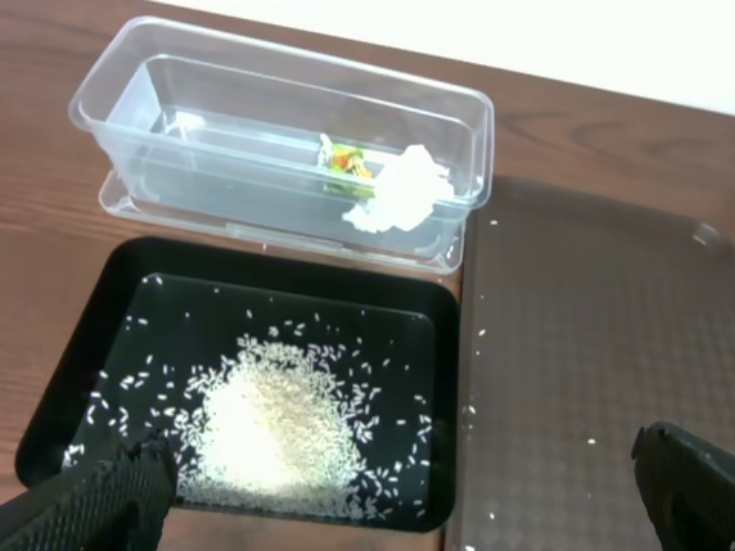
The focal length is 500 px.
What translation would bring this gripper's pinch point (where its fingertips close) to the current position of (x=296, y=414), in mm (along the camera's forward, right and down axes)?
(278, -58, 69)

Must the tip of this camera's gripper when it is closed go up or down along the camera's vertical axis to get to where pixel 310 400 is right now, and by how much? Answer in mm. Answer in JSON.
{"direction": "down", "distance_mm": 61}

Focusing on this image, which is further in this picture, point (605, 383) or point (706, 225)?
point (706, 225)

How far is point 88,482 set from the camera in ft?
0.247

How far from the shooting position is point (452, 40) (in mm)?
617

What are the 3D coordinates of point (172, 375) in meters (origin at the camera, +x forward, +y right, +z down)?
(0.380, -0.145, 0.075)

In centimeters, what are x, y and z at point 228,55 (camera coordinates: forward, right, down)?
(44.8, -12.2, -19.4)

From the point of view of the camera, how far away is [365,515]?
1.129 ft

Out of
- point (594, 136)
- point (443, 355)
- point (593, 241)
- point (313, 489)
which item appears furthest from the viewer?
point (594, 136)

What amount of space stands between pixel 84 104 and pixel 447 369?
339 millimetres

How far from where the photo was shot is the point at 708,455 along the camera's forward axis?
0.074 metres

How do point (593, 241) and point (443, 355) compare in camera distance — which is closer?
point (443, 355)

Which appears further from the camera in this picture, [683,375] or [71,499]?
[683,375]

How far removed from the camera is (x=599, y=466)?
37.9 centimetres

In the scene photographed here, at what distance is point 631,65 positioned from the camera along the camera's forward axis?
612 mm

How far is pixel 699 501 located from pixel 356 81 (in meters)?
0.436

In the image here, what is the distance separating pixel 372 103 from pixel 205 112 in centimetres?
16.9

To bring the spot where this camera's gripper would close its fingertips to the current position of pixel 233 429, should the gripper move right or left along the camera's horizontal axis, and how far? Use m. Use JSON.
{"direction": "left", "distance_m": 0.101}

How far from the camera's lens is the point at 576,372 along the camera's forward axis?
0.419m

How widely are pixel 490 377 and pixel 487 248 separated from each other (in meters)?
0.132

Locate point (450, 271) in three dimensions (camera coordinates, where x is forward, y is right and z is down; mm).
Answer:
(455, 77, -3)

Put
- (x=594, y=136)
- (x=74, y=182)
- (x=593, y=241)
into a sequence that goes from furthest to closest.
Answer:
(x=594, y=136)
(x=593, y=241)
(x=74, y=182)

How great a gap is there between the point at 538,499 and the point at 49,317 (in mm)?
397

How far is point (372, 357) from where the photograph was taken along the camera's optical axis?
0.405m

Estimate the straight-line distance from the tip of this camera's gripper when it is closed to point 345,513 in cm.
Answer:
28.1

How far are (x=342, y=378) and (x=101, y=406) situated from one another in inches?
6.73

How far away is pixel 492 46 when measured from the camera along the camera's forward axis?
0.616 metres
